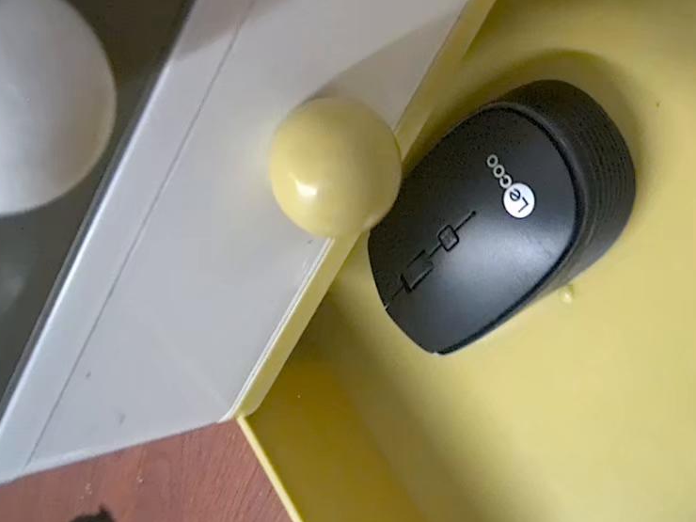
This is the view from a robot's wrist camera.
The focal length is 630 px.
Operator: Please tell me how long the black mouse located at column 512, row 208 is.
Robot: 94 mm.
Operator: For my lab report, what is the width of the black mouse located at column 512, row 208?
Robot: 55 mm.
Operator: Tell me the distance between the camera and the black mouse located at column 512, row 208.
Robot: 189 mm.
